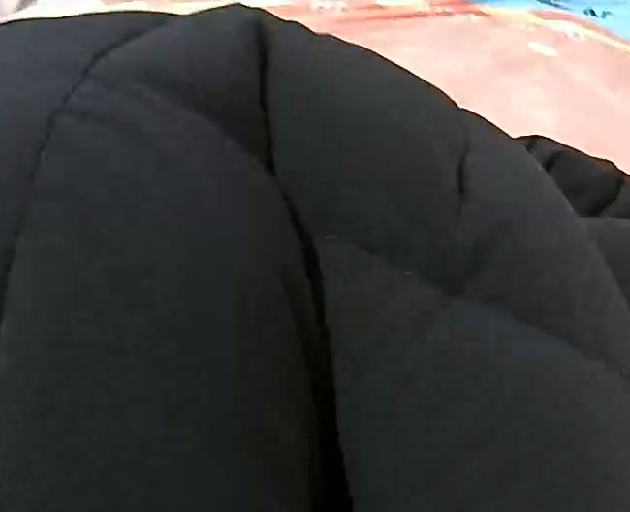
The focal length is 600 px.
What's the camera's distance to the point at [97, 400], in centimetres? The camera is 7.5 centimetres from the point at [97, 400].
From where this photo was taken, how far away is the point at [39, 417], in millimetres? Roughly 74 millimetres.
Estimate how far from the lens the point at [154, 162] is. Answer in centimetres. The point at [154, 162] sits about 9.0 centimetres away.
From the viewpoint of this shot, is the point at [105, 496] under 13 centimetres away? Yep
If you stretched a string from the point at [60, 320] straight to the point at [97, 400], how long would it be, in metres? I'd say 0.013 metres.
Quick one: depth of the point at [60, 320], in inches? It's 3.1 inches away.
